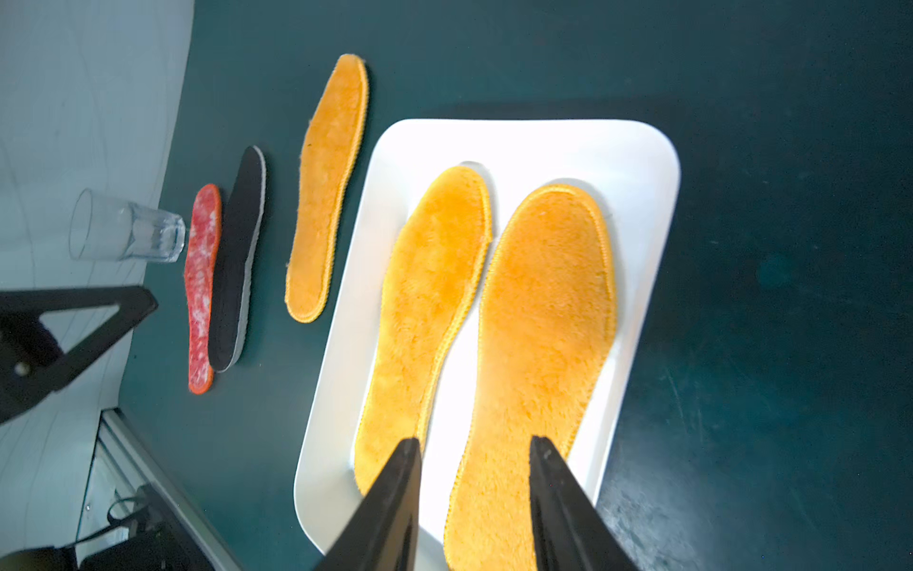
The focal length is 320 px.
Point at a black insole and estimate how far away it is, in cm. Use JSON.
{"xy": [242, 212], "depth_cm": 36.9}
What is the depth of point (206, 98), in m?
0.466
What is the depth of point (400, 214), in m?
0.252
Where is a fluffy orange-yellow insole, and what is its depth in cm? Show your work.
Location: (547, 312)
Edge pixels: (478, 373), (591, 390)
Apparent span = sqrt((591 - 478)^2 + (390 - 373)^2) = 114 px
True span ≈ 6.4 cm
Depth = focal length * true span / apparent span = 320 * 6.4 / 114 = 18.0 cm
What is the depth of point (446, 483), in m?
0.213
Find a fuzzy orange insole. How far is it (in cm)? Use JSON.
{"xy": [337, 123], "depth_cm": 30.0}
